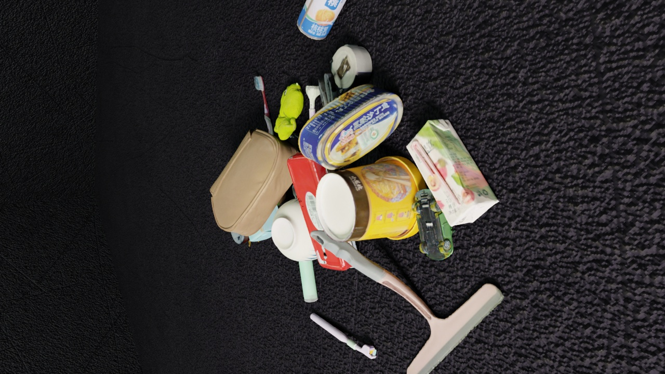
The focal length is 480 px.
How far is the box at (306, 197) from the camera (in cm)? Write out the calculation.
Endpoints: (300, 153), (330, 269)
True span ≈ 19.3 cm
Apparent span = √((330 - 300)² + (269 - 153)²) = 120 px
Distance = focal length × true span / apparent span = 480 × 19.3 / 120 = 77.2 cm
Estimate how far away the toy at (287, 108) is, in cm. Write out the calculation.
Endpoints: (297, 82), (283, 140)
True span ≈ 10.7 cm
Apparent span = √((297 - 283)² + (140 - 82)²) = 60 px
Distance = focal length × true span / apparent span = 480 × 10.7 / 60 = 85.6 cm
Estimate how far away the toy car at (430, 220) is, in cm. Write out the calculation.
Endpoints: (427, 188), (439, 260)
True span ≈ 9.2 cm
Apparent span = √((439 - 427)² + (260 - 188)²) = 73 px
Distance = focal length × true span / apparent span = 480 × 9.2 / 73 = 60.5 cm
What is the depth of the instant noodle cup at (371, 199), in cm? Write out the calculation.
Endpoints: (317, 188), (426, 188)
True span ≈ 14.9 cm
Apparent span = 426 - 317 = 109 px
Distance = focal length × true span / apparent span = 480 × 14.9 / 109 = 65.6 cm
